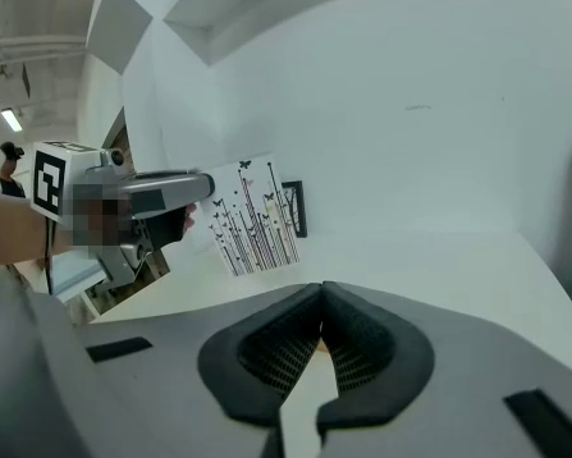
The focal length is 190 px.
Q1. What's the camera depth reading for pixel x=252, y=111?
A. 10.0cm
B. 47.6cm
C. 21.8cm
A1. B.

Q2. Pixel x=195, y=155 is it farther from camera than pixel x=320, y=353?
A. Yes
B. No
A2. A.

Q3. pixel x=383, y=280 further from lens than pixel x=355, y=163
A. No
B. Yes
A3. A.

Q4. Nearer to camera: pixel x=287, y=92, or pixel x=352, y=274?
A. pixel x=352, y=274
B. pixel x=287, y=92
A4. A.

